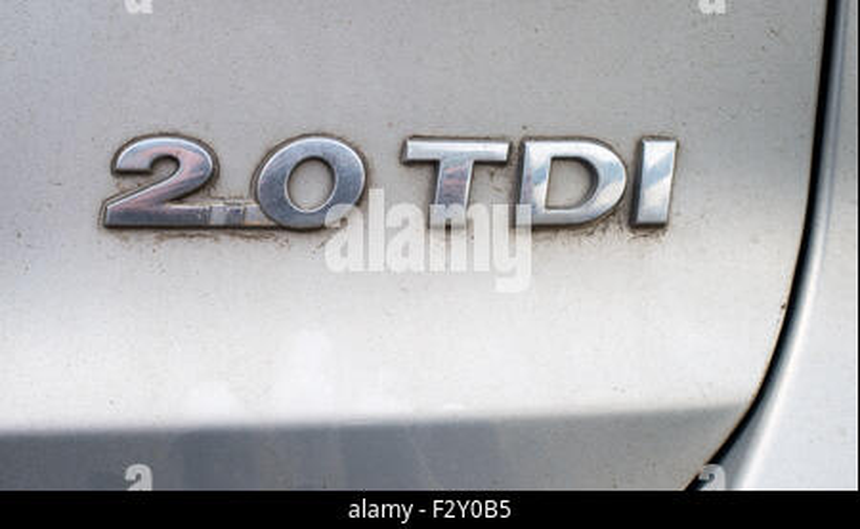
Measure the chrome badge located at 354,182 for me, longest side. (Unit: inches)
I'd put the chrome badge located at 354,182 at 5.6 inches.

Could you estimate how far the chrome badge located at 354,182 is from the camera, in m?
0.302 meters from the camera.

